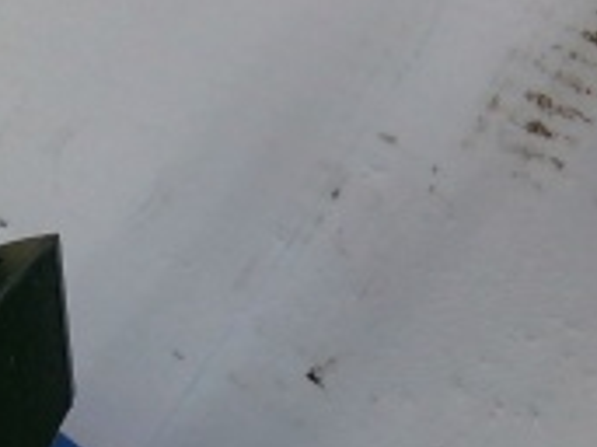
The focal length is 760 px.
depth reading for the spot at (144,295):
318 millimetres
the spot at (1,399) depth estimate:
84 millimetres
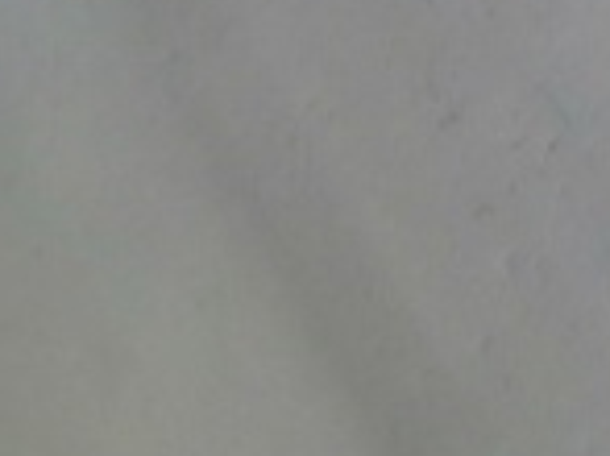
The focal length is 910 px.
depth reading for the spot at (143,176):
252 millimetres
the spot at (60,118) depth estimate:
248 millimetres
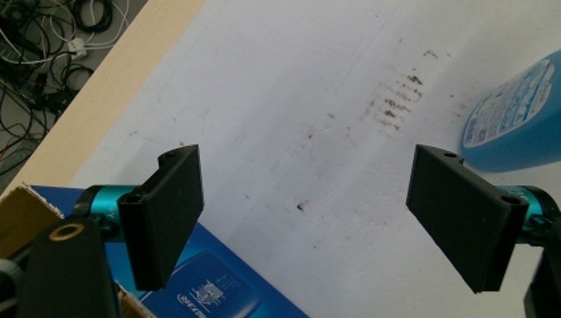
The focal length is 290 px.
depth reading for the blue box at (218,292):
216 millimetres
the bottle at (516,119) depth estimate:
202 millimetres
